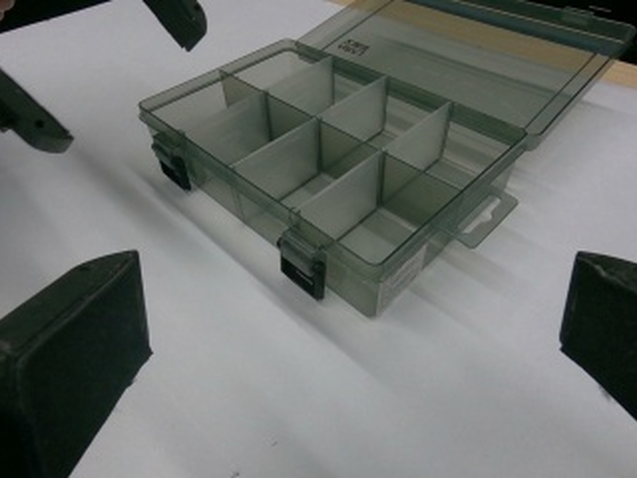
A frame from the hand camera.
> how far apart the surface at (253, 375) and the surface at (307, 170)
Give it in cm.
13.0 centimetres
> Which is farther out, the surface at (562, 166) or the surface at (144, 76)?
the surface at (144, 76)
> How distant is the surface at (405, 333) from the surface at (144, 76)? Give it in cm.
33.0 centimetres
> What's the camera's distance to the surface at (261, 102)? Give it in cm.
27.7 centimetres
